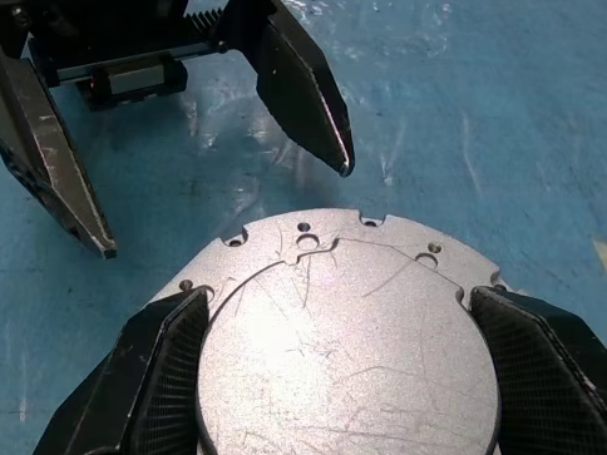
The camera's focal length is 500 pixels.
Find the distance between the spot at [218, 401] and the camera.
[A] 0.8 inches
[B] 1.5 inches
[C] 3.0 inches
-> [C]
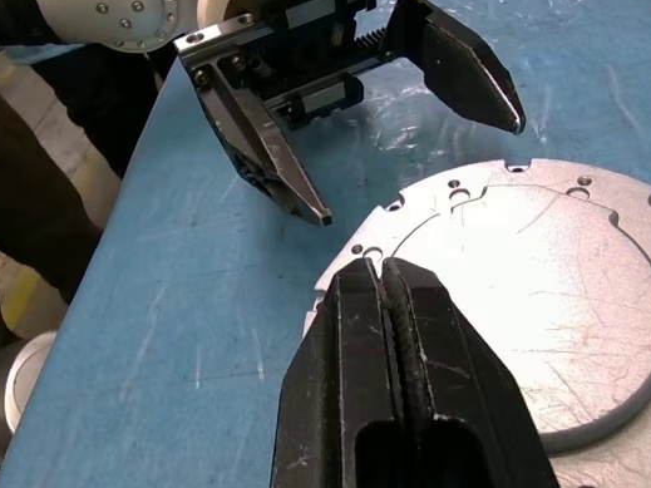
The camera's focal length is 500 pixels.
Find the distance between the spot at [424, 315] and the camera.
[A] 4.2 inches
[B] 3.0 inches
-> [B]
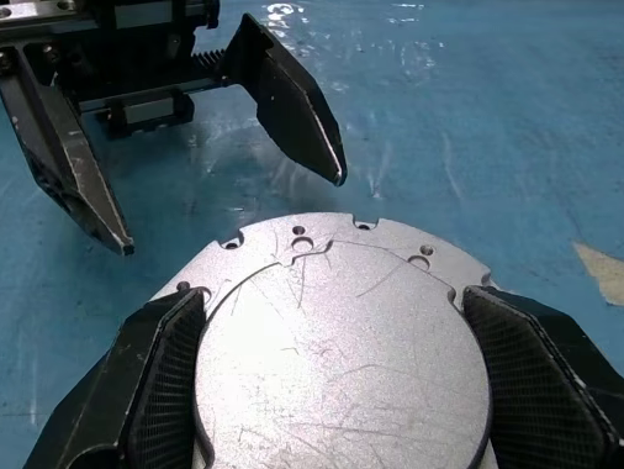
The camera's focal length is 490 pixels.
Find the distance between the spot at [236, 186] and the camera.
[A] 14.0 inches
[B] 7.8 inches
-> [B]
